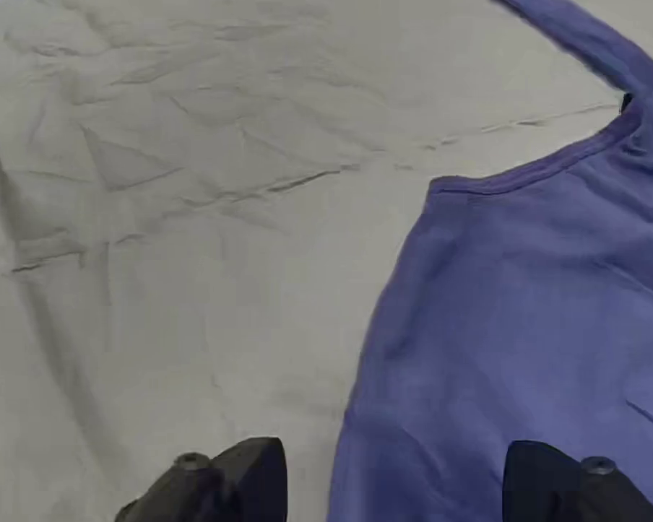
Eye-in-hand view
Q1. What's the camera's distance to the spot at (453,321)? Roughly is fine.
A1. 174 millimeters

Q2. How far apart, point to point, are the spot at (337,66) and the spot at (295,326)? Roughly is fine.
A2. 190 millimeters

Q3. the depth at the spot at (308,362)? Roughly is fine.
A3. 173 millimeters

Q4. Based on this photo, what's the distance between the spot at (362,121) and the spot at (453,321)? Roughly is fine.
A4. 135 millimeters

